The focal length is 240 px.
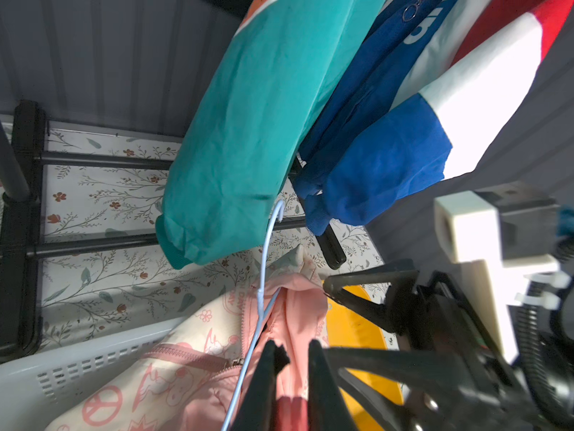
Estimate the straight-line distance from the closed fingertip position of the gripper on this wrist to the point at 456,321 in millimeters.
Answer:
128

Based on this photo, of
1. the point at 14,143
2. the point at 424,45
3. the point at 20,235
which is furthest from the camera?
the point at 14,143

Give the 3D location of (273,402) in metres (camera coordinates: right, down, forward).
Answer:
(-0.004, 0.050, 0.069)

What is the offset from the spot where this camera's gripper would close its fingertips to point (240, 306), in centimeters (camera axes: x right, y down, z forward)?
(-6.3, 6.1, 22.2)

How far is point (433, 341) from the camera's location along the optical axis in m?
0.166

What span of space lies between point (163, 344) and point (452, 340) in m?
0.270

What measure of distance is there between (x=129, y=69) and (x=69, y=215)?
0.889 feet

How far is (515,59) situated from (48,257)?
0.555 meters

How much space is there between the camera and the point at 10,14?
1.145 ft

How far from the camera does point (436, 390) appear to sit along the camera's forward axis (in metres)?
0.125

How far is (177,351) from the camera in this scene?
0.862 ft

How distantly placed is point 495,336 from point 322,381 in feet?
0.456

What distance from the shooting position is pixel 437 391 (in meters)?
0.124

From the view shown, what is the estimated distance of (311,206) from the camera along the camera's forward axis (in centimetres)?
31.3

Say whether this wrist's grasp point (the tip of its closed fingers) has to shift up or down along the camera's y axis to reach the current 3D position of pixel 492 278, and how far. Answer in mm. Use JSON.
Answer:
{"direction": "up", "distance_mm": 19}

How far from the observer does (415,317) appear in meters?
0.202

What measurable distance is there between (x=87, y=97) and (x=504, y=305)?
2.167 feet

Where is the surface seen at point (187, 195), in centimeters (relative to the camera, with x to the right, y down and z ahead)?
(-9.0, -1.7, 22.0)

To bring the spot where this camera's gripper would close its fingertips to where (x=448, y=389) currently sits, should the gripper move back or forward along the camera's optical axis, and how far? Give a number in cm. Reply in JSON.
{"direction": "forward", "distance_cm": 2.6}

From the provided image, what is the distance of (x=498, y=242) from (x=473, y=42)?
0.767 ft

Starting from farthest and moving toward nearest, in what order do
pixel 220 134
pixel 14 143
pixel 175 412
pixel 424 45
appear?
1. pixel 14 143
2. pixel 424 45
3. pixel 175 412
4. pixel 220 134

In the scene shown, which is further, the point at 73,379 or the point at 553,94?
the point at 553,94

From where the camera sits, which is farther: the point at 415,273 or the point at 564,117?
the point at 564,117

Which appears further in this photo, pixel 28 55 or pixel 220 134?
pixel 28 55

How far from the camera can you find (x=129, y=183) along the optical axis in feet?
1.528

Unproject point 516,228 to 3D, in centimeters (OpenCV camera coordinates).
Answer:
(11.3, 0.6, 11.7)

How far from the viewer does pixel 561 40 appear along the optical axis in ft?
1.518
